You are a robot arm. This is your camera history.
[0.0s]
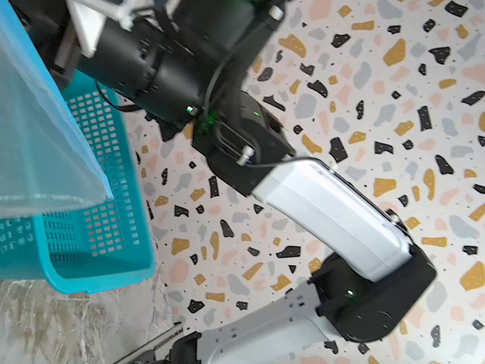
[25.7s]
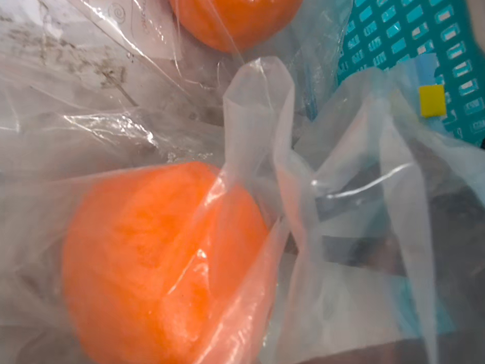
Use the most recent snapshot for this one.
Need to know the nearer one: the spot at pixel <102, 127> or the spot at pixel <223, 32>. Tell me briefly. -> The spot at pixel <102, 127>, by the look of it.
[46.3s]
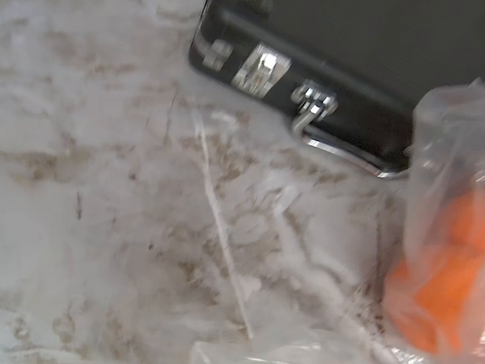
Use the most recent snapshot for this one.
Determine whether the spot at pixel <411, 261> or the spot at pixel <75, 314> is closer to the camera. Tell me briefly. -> That would be the spot at pixel <75, 314>.
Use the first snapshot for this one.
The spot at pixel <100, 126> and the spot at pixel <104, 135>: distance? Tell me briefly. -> Just about 1.5 centimeters.
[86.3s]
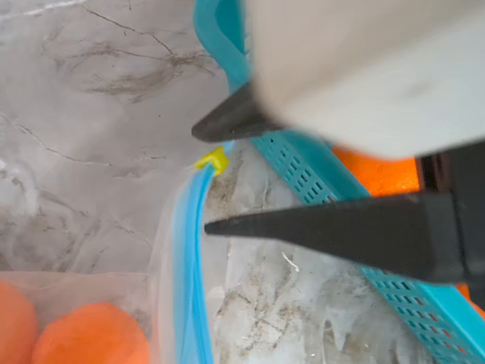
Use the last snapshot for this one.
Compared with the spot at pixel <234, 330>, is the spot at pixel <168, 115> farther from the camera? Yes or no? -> Yes
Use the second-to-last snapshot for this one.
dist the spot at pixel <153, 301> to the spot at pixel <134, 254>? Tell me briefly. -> Straight line: 3.1 centimeters.
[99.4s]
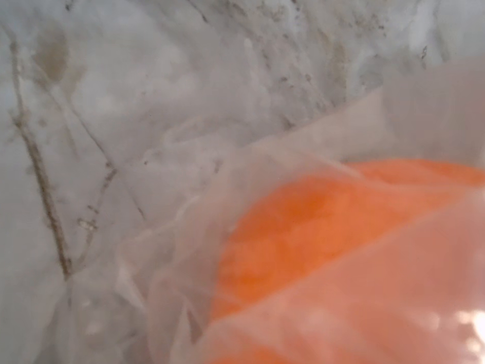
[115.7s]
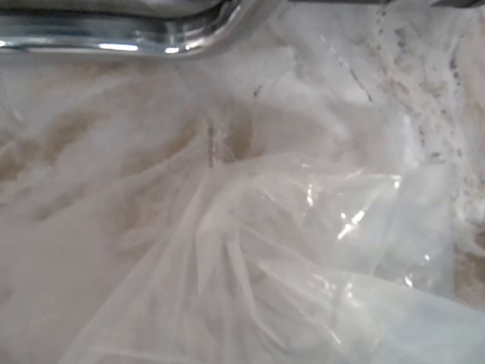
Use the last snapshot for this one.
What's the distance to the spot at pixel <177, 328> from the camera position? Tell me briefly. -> It's about 9.9 centimeters away.
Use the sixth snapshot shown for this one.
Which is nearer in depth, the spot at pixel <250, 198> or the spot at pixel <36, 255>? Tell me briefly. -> The spot at pixel <36, 255> is the nearer one.
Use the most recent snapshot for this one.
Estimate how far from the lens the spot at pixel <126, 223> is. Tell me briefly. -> Looks like 9.5 centimeters.
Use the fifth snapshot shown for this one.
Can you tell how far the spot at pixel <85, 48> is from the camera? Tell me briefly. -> Somewhere near 9.3 centimeters.
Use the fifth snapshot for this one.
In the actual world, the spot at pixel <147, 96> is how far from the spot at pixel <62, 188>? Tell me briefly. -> Approximately 3.5 centimeters.
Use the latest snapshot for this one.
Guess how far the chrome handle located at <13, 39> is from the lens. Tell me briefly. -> Roughly 8.0 centimeters from the viewpoint.
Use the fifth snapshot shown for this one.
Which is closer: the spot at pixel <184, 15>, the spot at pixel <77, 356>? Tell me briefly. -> The spot at pixel <77, 356>, by the look of it.
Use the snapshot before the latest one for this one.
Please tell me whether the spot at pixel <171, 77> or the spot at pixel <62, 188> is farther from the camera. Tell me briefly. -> The spot at pixel <171, 77> is the farther one.
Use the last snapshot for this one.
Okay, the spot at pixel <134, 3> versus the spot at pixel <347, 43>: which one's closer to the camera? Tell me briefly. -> The spot at pixel <134, 3> is closest.
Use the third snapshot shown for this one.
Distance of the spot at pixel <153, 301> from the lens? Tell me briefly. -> Estimated at 20.8 centimeters.
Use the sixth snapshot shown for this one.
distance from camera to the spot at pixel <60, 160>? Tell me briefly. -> Roughly 8.9 centimeters from the viewpoint.
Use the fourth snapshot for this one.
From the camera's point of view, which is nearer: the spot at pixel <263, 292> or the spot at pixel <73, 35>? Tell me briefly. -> Closer: the spot at pixel <263, 292>
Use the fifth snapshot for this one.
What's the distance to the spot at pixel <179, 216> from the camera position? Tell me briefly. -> It's 9.9 centimeters away.
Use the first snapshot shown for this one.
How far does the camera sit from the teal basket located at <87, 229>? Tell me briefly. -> Looks like 51.6 centimeters.
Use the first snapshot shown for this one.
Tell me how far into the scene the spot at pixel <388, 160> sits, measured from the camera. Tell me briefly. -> I'd estimate 83.9 centimeters.
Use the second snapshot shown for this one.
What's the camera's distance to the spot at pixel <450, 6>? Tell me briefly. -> I'd estimate 22.6 centimeters.
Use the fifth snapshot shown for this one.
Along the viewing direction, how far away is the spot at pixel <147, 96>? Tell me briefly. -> I'd estimate 10.0 centimeters.
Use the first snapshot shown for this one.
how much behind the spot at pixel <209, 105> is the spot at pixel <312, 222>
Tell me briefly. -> Estimated 6.6 centimeters.
